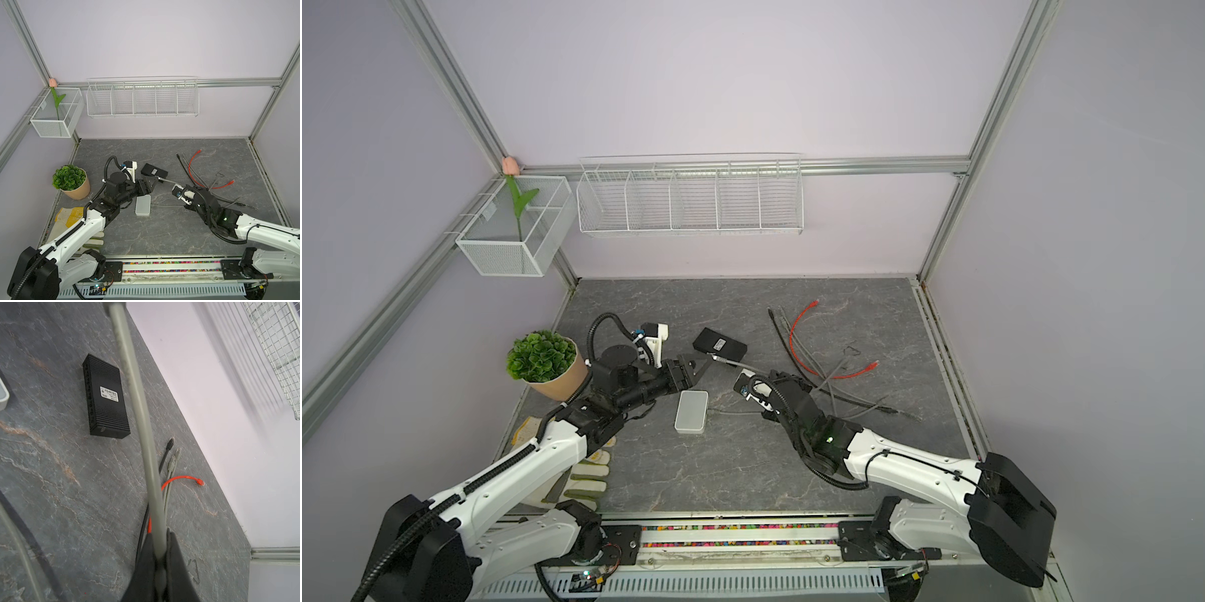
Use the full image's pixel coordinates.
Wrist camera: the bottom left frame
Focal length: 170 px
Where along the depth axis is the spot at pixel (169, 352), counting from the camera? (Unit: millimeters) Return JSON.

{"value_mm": 528}

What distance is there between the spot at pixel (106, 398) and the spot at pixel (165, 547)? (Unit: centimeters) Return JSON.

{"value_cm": 27.2}

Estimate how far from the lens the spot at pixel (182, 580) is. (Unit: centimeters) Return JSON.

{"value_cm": 6.3}

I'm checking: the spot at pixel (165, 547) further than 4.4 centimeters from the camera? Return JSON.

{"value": true}

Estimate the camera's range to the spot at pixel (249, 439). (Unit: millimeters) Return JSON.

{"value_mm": 505}

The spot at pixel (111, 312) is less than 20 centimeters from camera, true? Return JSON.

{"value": true}

